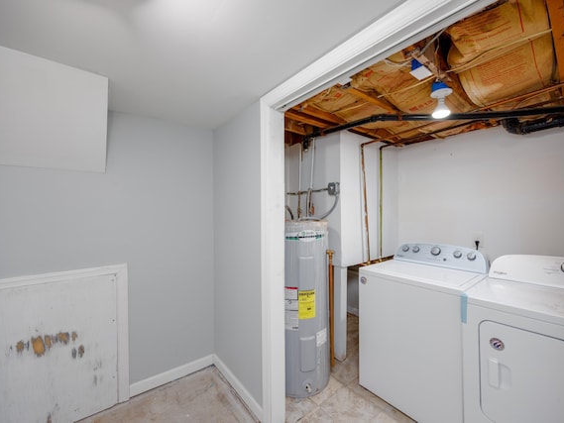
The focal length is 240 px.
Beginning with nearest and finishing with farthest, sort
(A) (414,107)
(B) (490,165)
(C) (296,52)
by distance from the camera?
(C) (296,52)
(A) (414,107)
(B) (490,165)

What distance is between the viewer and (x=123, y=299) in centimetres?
181

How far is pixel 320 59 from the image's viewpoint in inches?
45.9

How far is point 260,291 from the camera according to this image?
63.1 inches

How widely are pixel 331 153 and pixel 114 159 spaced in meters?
1.79

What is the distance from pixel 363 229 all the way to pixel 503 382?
57.6 inches

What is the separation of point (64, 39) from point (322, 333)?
2.28 metres

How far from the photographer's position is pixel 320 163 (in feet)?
7.99

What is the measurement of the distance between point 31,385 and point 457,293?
102 inches

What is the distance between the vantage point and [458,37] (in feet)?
3.38

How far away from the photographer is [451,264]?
1.76 m

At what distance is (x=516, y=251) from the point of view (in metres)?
1.98

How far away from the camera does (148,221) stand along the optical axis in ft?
6.37

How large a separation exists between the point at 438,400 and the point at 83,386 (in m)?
2.28

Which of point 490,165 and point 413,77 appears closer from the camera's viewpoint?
point 413,77

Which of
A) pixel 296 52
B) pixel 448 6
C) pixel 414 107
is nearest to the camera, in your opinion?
pixel 448 6

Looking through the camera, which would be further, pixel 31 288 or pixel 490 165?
pixel 490 165

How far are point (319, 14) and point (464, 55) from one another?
765mm

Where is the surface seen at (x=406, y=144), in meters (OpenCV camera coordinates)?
(1.42, -0.76, 2.68)

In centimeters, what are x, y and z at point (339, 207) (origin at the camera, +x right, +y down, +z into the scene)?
(54, -4, 225)

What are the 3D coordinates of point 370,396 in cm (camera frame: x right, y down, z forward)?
(66, 138, 177)

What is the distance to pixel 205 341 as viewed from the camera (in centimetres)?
219
